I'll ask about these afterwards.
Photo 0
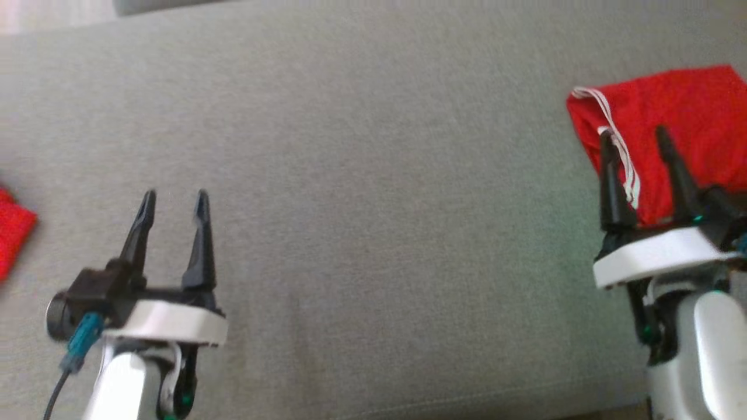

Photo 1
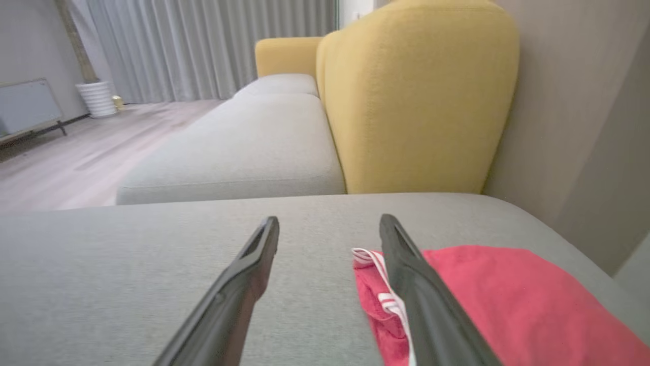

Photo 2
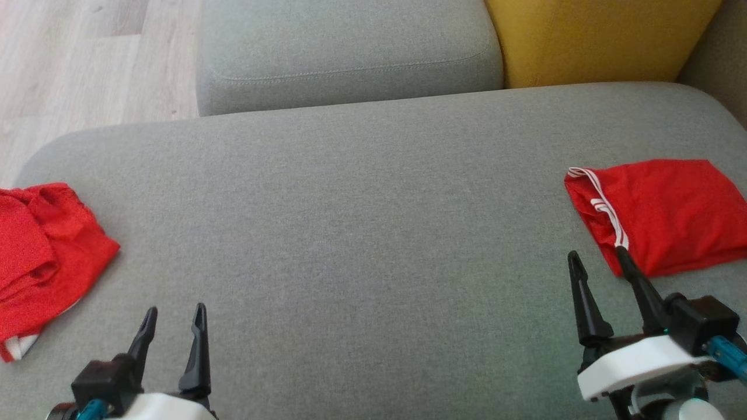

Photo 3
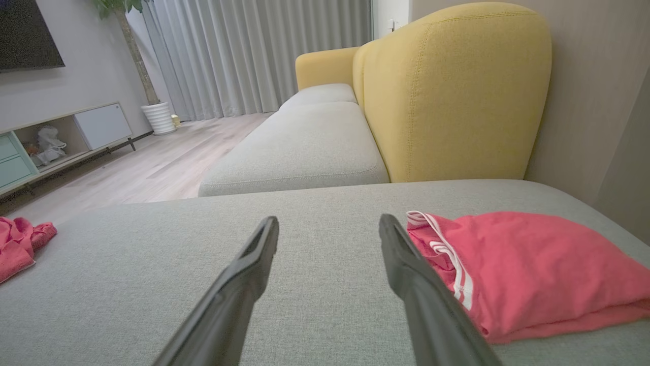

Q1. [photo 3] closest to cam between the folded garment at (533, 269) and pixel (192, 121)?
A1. The folded garment at (533, 269).

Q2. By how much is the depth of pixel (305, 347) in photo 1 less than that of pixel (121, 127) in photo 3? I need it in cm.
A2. 221.7 cm.

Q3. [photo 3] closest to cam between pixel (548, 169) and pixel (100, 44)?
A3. Pixel (548, 169).

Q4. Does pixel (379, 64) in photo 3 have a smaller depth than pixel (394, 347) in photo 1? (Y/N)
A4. N.

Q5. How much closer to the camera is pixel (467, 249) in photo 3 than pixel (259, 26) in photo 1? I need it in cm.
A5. 283.4 cm.

